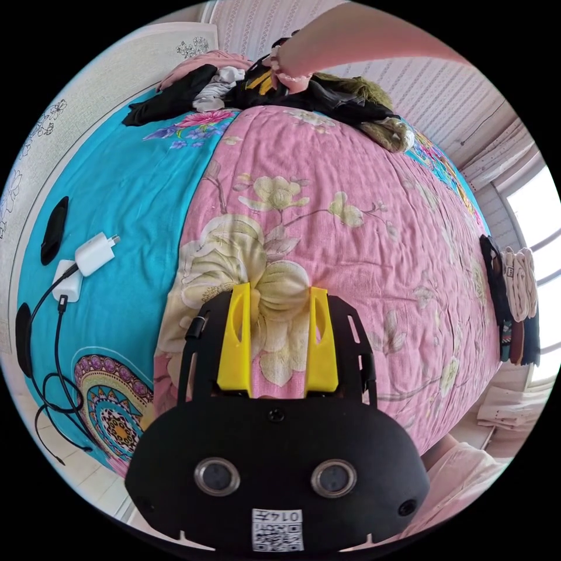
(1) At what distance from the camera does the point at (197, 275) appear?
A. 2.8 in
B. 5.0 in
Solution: B
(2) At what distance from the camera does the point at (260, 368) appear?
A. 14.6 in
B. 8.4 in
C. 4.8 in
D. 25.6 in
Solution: C
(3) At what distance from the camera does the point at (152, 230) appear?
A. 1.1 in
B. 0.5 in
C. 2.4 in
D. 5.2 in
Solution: D
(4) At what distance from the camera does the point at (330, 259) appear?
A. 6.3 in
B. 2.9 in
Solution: A
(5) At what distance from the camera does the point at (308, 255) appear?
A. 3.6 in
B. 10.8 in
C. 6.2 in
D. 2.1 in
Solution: C
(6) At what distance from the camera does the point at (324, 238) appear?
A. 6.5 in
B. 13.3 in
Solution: A
